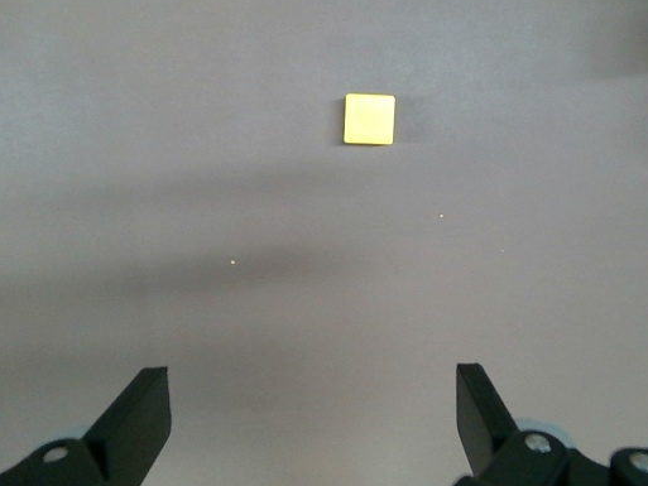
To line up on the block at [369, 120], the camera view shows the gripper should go up.
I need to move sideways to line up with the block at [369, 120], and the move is 3.9 cm to the right.
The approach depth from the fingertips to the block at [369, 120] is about 35.0 cm.
